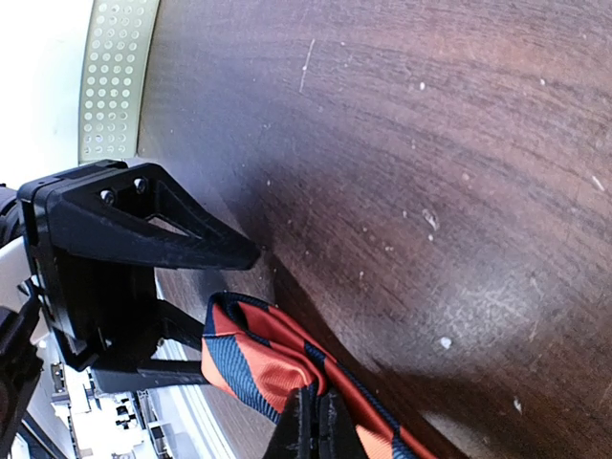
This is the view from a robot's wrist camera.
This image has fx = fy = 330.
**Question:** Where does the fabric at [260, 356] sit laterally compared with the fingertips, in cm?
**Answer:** 1.7 centimetres left.

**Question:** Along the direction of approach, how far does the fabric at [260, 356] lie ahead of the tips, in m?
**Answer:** 0.007 metres.

